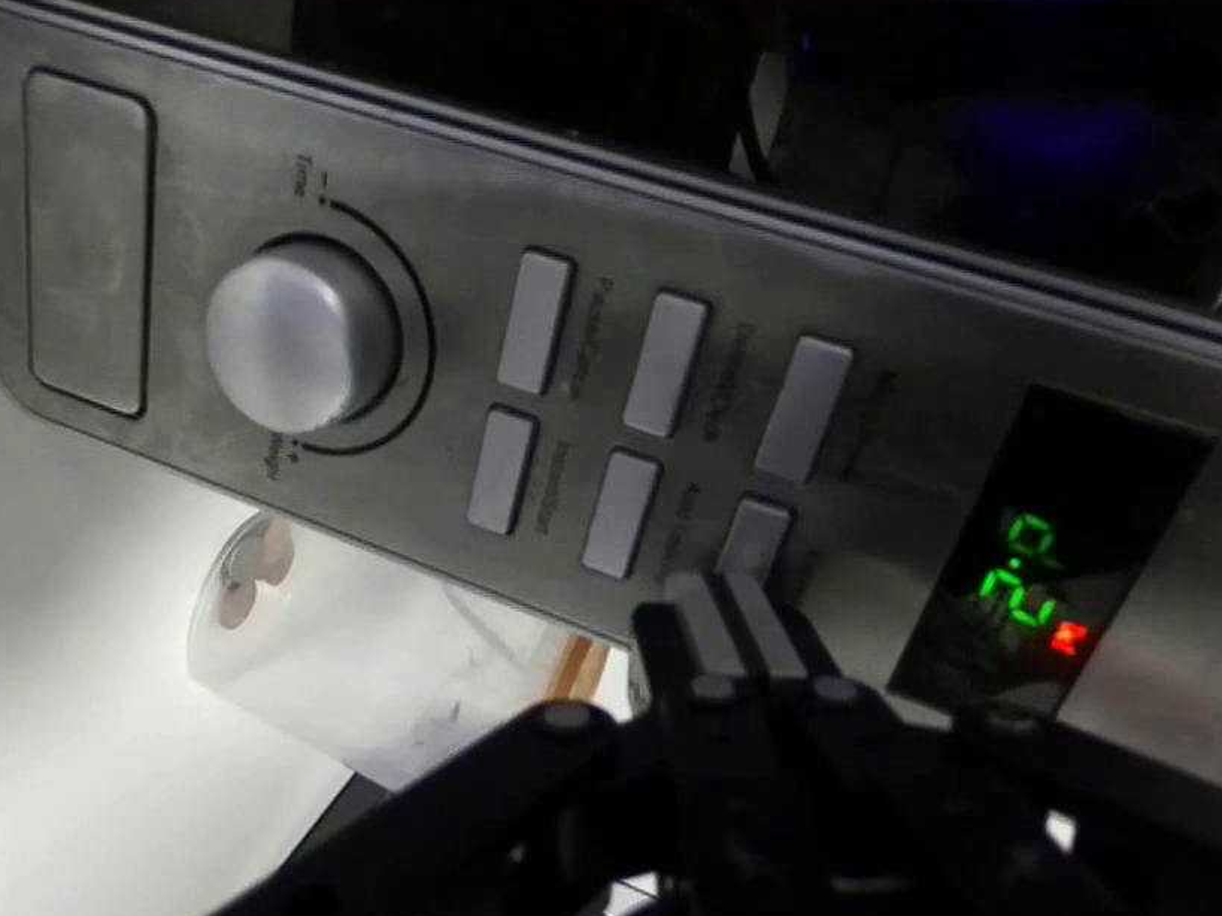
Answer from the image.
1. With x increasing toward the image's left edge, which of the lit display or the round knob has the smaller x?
the lit display
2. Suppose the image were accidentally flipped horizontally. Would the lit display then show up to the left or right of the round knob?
left
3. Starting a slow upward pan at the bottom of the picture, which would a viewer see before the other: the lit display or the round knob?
the lit display
